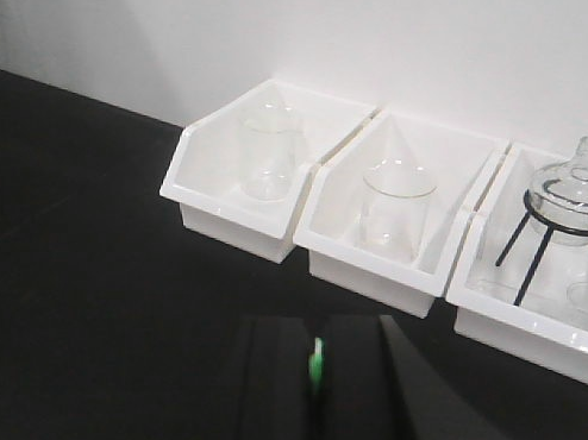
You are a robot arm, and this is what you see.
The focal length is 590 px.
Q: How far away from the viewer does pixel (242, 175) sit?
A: 0.728 m
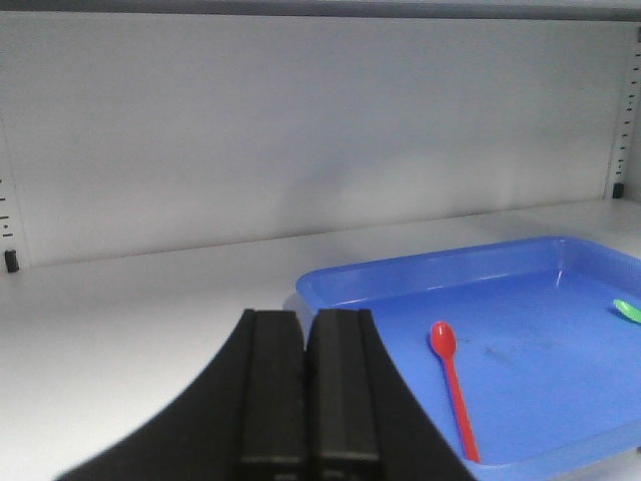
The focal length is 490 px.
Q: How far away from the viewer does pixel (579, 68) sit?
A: 0.708 m
